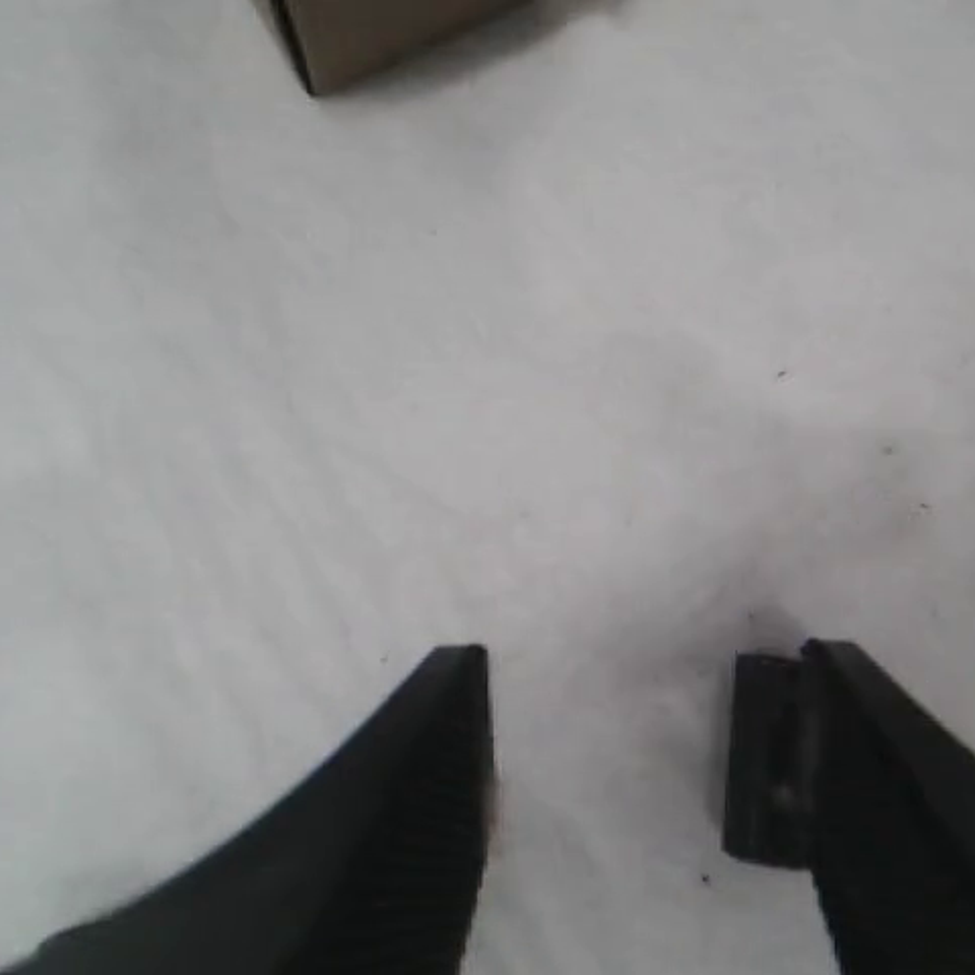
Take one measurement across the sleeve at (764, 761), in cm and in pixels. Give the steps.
Physical span ~ 3.5 cm
Opposite edges: (764, 655), (764, 864)
Span in pixels = 864 - 655 = 209 px
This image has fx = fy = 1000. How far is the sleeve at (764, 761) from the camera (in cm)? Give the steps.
Distance = focal length * physical span / span in pixels = 1000 * 3.5 / 209 = 16.7 cm
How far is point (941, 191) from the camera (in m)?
0.224
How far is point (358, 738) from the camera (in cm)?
9.2
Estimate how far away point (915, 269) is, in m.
0.219
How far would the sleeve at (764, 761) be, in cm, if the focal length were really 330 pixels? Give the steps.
Distance = focal length * physical span / span in pixels = 330 * 3.5 / 209 = 5.5 cm
